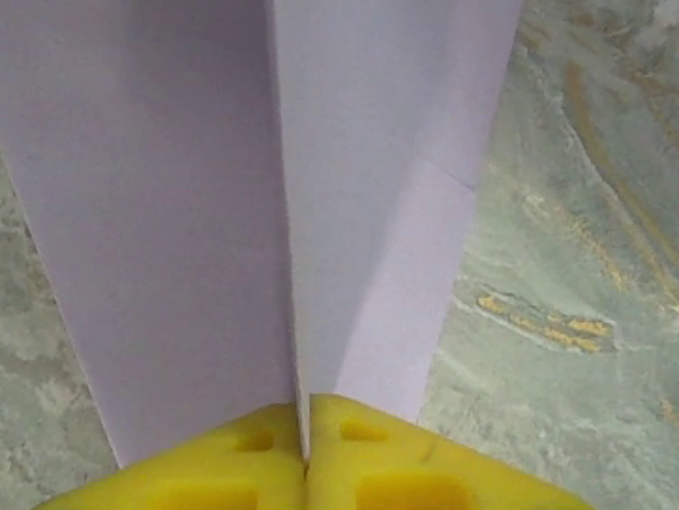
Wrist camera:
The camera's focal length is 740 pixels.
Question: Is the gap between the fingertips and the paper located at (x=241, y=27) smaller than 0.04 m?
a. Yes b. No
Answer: b. No

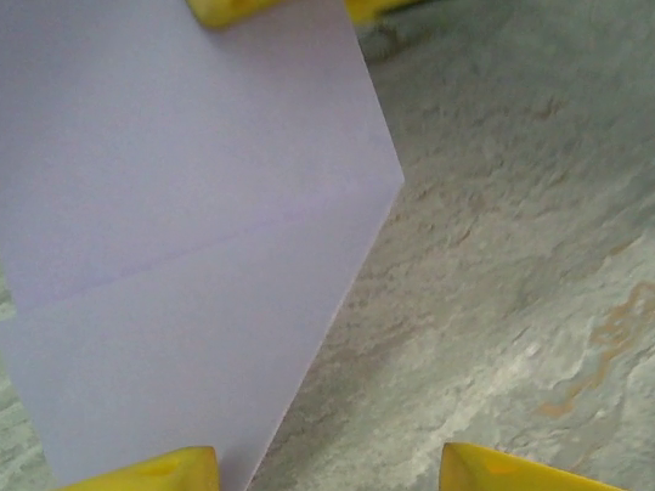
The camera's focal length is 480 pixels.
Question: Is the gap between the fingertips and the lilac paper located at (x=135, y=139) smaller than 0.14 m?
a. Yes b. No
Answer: a. Yes

